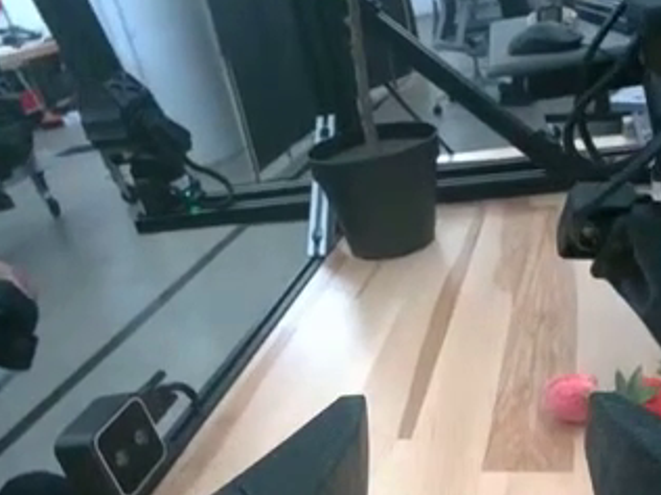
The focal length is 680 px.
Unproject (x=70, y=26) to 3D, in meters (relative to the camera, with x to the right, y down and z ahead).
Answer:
(-0.260, -0.223, 0.746)

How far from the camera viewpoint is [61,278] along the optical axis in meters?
3.416

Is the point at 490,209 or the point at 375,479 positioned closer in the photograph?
the point at 375,479

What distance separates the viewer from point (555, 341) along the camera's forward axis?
16.79 inches

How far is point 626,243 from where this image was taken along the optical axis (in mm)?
346

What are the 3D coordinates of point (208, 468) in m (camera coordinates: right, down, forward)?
(-0.070, 0.128, 0.395)

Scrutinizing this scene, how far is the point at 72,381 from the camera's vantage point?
94.57 inches

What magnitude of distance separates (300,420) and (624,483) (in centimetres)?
34.5

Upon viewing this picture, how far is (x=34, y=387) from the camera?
2.445m

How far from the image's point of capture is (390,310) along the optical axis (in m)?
0.522

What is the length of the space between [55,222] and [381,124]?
403.0 cm

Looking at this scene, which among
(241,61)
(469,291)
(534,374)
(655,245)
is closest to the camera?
(655,245)

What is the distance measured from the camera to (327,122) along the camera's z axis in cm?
69.6

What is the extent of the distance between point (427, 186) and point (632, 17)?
0.266m

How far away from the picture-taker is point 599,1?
1.212 m

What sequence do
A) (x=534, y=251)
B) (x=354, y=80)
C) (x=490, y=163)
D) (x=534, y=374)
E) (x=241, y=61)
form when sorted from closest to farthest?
(x=534, y=374), (x=534, y=251), (x=354, y=80), (x=490, y=163), (x=241, y=61)

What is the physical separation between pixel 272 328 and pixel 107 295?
2.695 meters

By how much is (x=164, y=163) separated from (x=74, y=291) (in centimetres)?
260.0

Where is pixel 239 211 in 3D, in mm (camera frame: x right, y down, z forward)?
(-101, -39, 804)

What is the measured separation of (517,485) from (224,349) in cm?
26.7

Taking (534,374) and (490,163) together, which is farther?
(490,163)

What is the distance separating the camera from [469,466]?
1.116 feet
